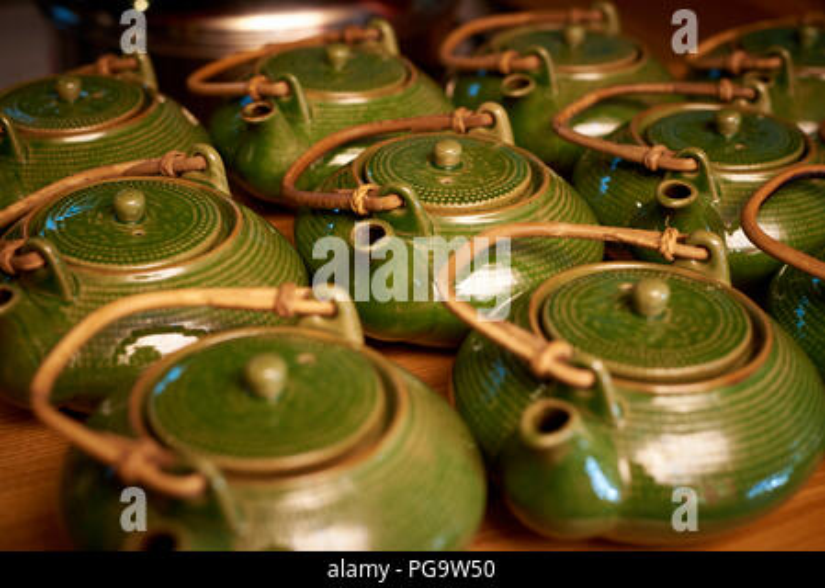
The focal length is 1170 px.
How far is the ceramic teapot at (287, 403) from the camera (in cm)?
40.0
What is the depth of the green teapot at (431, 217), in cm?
54.0
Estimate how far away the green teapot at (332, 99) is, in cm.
65.1
